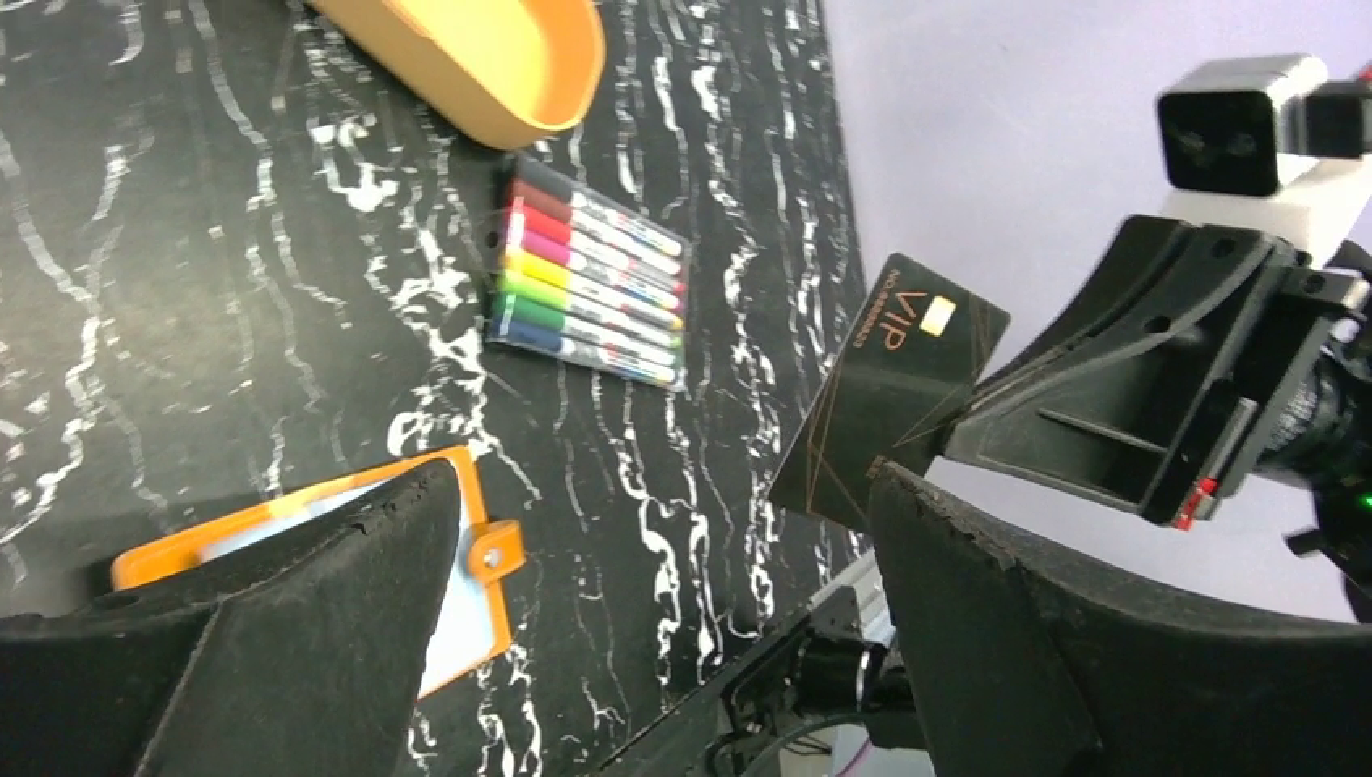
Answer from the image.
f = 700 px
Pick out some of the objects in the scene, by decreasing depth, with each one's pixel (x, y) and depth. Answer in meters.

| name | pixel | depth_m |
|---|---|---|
| colored marker set | [588, 280] | 0.397 |
| orange plastic container | [507, 73] | 0.379 |

